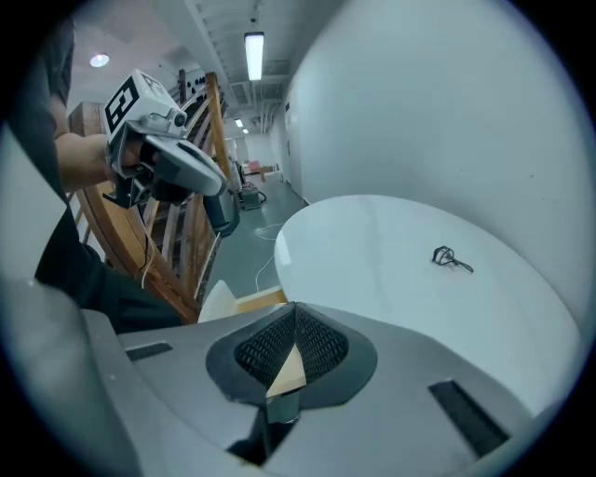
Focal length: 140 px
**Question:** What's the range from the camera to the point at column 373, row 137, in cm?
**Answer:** About 69.1 cm.

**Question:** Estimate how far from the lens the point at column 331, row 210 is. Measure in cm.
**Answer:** About 40.5 cm from the camera.

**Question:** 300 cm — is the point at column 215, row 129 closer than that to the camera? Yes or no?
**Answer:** Yes.

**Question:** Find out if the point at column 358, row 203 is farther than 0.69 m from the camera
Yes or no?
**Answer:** No.

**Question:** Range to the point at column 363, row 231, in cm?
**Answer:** Its depth is about 30.1 cm.

